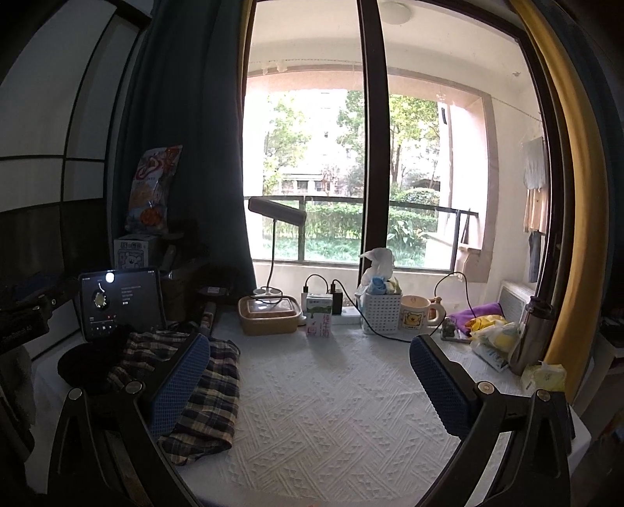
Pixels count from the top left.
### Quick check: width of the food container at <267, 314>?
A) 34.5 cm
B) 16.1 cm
B) 16.1 cm

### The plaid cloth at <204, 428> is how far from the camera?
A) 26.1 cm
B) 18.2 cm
A) 26.1 cm

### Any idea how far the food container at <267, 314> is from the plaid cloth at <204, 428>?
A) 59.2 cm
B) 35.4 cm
B) 35.4 cm

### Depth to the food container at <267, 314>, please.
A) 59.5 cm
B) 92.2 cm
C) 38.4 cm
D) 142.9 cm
A) 59.5 cm

